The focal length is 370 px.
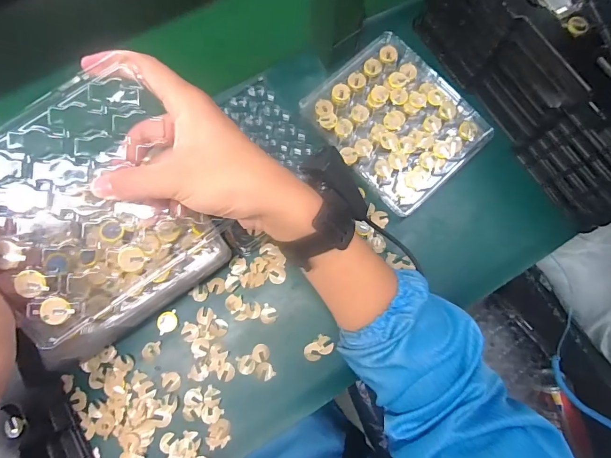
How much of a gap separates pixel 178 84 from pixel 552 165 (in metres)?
0.392

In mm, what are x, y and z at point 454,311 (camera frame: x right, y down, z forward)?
(132, 73, 326)

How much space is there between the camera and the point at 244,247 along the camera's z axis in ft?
1.305

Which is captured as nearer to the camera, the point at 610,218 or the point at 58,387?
the point at 58,387

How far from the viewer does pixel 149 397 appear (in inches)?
14.17

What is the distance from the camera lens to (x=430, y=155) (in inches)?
15.67

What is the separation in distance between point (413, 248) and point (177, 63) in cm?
38.7

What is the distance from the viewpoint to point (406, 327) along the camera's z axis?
0.294 metres

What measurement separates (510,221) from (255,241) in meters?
0.296

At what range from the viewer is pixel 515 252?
416mm

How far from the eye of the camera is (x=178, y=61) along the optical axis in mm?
492

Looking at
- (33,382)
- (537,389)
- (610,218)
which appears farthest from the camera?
(537,389)

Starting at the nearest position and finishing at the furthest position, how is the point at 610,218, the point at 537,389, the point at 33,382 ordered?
the point at 33,382 → the point at 610,218 → the point at 537,389

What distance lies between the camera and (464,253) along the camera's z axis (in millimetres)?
415

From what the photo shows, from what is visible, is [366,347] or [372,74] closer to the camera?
[366,347]

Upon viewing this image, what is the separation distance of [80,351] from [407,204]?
1.199 feet

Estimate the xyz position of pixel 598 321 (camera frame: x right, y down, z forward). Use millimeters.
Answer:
(440, 139, 551)

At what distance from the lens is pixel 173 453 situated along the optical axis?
349 mm

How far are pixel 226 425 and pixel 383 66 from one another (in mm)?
417

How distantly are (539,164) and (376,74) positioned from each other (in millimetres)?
213

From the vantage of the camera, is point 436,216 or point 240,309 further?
point 436,216

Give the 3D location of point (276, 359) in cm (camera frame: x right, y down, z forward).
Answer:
(-3.0, 13.3, 37.5)

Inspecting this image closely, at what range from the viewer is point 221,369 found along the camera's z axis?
1.206ft
